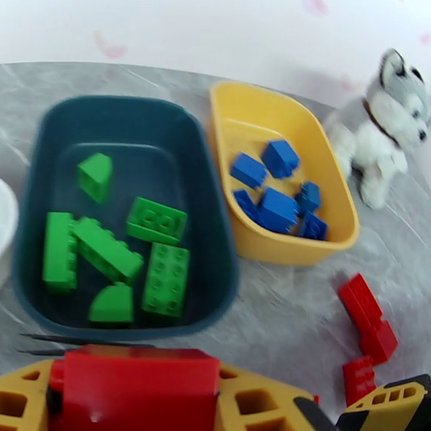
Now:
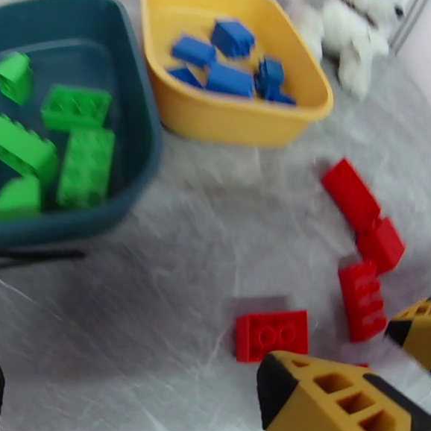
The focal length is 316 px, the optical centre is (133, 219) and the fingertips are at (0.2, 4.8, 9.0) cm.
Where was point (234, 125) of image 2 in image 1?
[282, 252]
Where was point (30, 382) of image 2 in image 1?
out of view
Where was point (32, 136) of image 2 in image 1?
[122, 245]
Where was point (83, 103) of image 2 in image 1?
[164, 218]
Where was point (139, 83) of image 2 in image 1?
[220, 216]
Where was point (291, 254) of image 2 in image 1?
[309, 352]
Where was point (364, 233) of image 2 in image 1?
[366, 333]
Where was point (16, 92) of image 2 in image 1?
[98, 191]
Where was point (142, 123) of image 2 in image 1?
[220, 252]
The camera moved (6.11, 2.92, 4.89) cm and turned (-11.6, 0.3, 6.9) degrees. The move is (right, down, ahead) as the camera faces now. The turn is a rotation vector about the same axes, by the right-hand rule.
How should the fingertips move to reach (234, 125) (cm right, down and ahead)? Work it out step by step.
Match in image 1: (282, 252)
Lens distortion: too large to triangulate
Depth by eye ~ 21.7 cm
Right of the camera ~ 7.5 cm
Down from the camera ~ -7.0 cm
Offset = (right, down, depth) - fingertips = (7.5, -7.0, 21.7) - (0.2, 4.8, 9.0) = (7.3, -11.8, 12.7) cm
Between the fingers? no
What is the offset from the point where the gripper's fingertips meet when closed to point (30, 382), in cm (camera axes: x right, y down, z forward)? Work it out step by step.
Match in image 1: out of view, so can't triangulate
Depth by eye ~ 17.6 cm
Right of the camera ~ -6.7 cm
Down from the camera ~ 10.6 cm
Offset = (right, down, depth) - fingertips = (-6.7, 10.6, 17.6) - (0.2, 4.8, 9.0) = (-6.9, 5.8, 8.6) cm
Between the fingers? no
